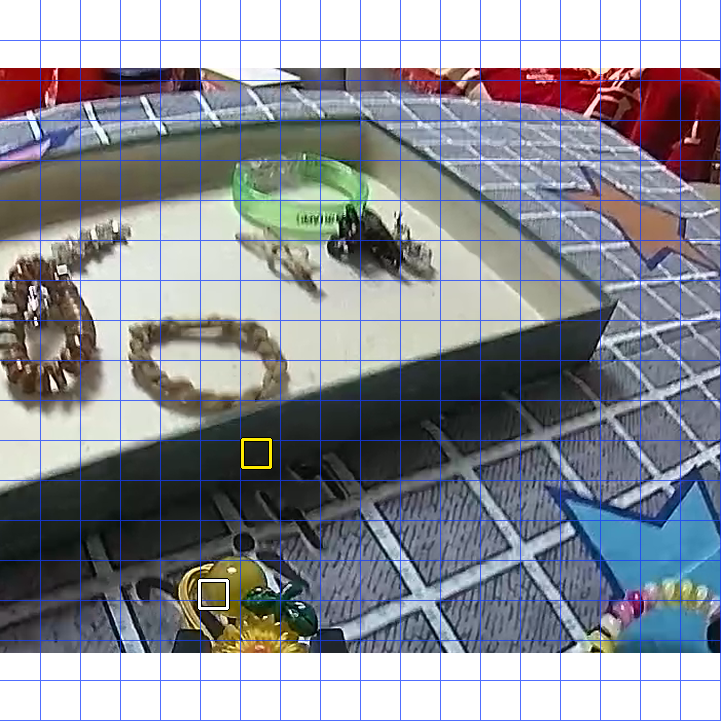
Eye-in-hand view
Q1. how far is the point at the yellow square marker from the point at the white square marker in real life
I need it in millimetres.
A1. 77

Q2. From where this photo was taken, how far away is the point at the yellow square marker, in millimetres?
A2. 196

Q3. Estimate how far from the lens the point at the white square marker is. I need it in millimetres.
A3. 121

